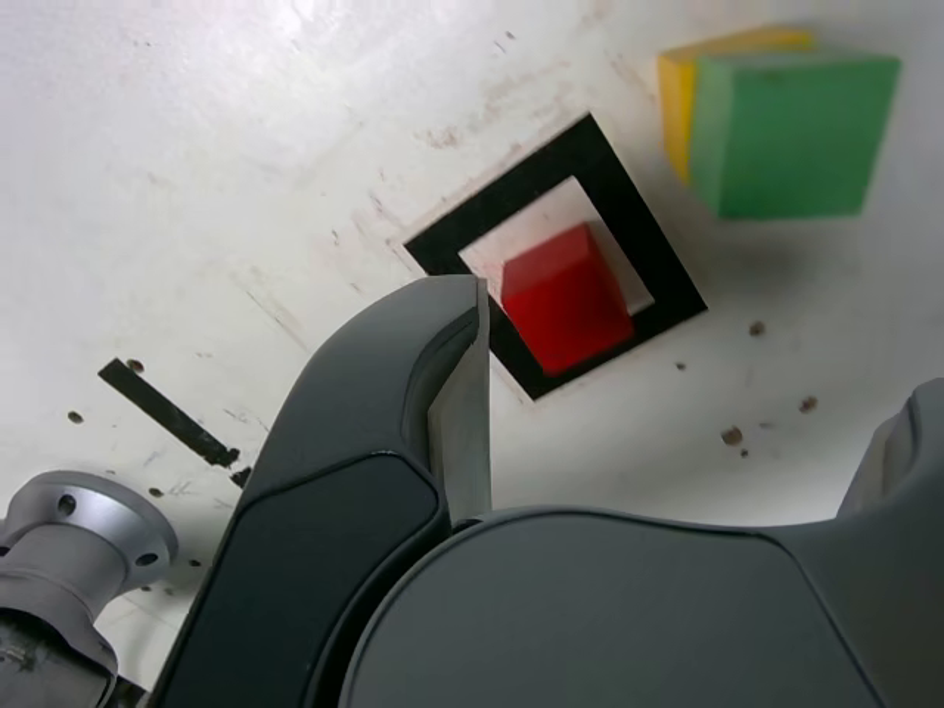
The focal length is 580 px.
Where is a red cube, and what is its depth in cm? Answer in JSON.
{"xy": [568, 297], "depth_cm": 21.5}
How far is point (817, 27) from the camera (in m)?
0.197
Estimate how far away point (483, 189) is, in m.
0.240
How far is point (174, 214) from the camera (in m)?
0.261
